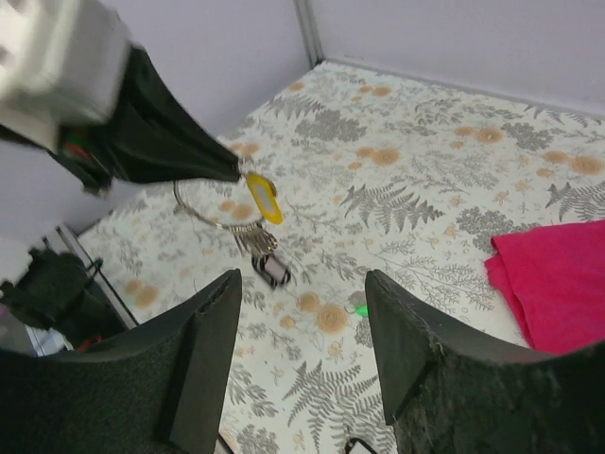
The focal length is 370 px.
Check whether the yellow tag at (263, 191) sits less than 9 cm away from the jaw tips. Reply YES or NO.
NO
